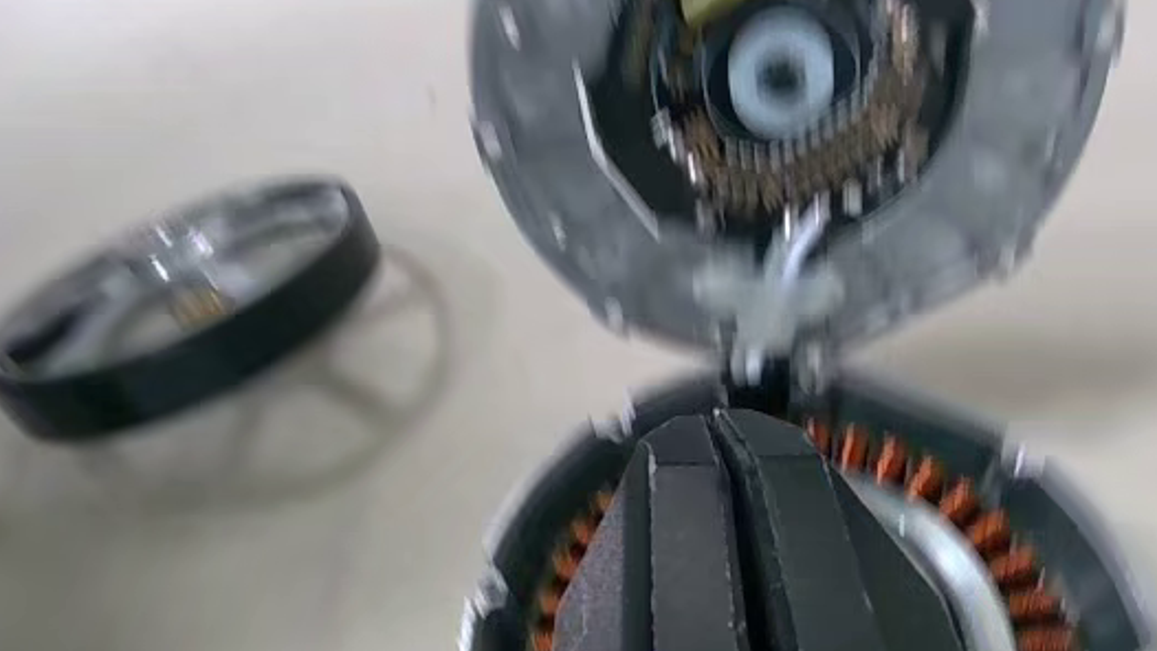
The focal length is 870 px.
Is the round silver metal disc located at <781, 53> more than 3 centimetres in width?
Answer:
No.
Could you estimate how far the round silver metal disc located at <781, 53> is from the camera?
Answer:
12.8 centimetres.
